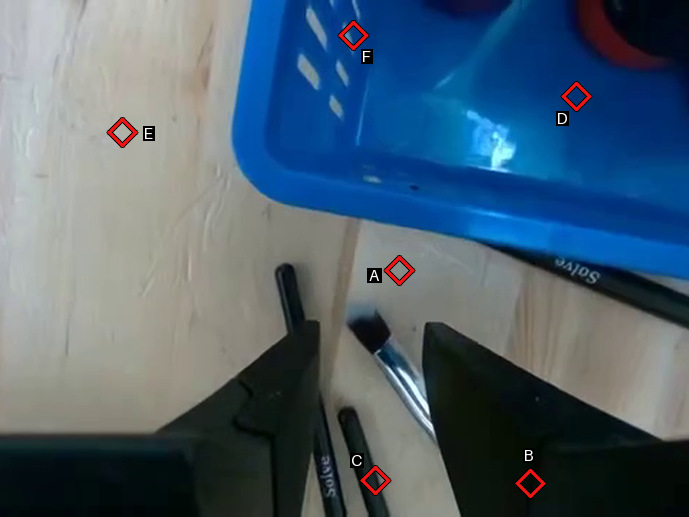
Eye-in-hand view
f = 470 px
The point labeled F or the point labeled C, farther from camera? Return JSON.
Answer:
{"value": "point labeled C"}
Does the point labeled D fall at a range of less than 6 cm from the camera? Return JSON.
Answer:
{"value": false}
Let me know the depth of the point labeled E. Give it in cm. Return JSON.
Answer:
{"value_cm": 11.7}
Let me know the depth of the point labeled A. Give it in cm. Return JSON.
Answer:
{"value_cm": 12.1}
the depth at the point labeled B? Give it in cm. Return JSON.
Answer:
{"value_cm": 6.1}
